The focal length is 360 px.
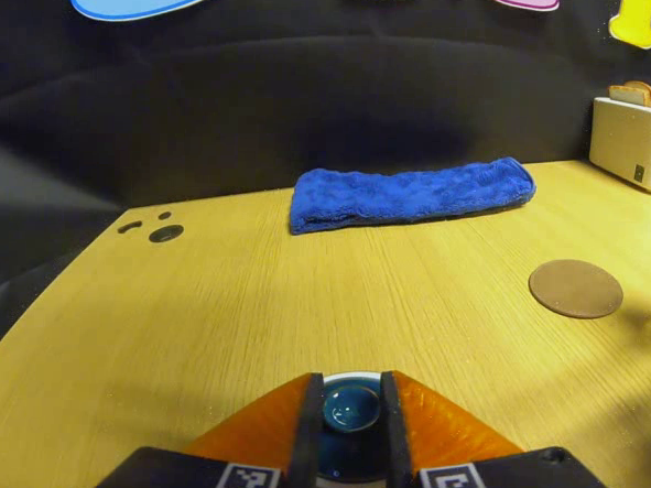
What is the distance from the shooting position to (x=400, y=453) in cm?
8.5

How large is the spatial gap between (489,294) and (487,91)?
14.66 inches

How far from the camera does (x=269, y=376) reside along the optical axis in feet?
0.770

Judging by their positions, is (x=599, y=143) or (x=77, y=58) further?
(x=599, y=143)

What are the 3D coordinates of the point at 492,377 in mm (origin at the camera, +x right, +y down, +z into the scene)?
(112, 106, 204)

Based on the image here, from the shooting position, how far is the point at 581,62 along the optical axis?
405mm

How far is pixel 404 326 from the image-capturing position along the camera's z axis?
0.879 ft

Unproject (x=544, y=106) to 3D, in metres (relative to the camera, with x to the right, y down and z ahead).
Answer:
(0.372, -0.260, 0.465)

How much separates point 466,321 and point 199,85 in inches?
18.18

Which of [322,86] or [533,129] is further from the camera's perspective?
[533,129]

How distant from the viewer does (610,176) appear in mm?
481

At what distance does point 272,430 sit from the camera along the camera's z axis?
0.331ft

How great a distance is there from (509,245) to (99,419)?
434 millimetres

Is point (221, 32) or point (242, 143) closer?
point (221, 32)

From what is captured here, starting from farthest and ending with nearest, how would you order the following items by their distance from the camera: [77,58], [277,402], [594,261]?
1. [77,58]
2. [594,261]
3. [277,402]

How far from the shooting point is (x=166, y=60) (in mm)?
386

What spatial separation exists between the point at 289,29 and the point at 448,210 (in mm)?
347

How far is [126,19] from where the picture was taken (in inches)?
12.72

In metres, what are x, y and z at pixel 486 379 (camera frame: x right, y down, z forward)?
(0.107, 0.107, 0.204)

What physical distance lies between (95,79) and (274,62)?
27.8 cm

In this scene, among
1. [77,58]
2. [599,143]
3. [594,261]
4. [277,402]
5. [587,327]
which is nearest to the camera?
[277,402]

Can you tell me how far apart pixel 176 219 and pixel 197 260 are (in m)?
0.163

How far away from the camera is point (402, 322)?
0.273 meters
